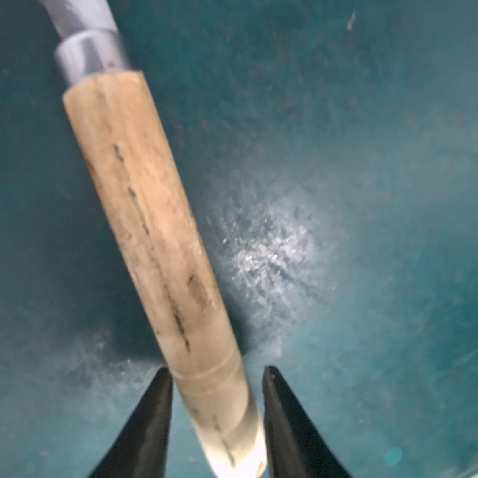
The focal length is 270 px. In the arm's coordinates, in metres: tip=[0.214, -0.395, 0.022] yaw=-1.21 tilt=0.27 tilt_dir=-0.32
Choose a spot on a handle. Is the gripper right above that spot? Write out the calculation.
Handle: at (110, 104)
Spot straight below the gripper: (219, 388)
Error right in the picture ≈ -0.026 m
Error up in the picture ≈ 0.085 m
Picture right, in the arm's axes = (cos(yaw), sin(yaw)) = (cos(-1.21), sin(-1.21)) = (0.353, -0.936)
Picture up, in the arm's axes = (-sin(yaw), cos(yaw)) = (0.936, 0.353)
Move = error right × picture right + error up × picture up = -0.026 × (0.353, -0.936) + 0.085 × (0.936, 0.353) = (0.070, 0.054) m
Goal = tip + move = (0.214, -0.395) + (0.070, 0.054) = (0.284, -0.341) m
Distance to move = √(0.070² + 0.054²) = 0.088 m
Lined up (within 0.02 m)? 0.088 ≥ 0.02, so no
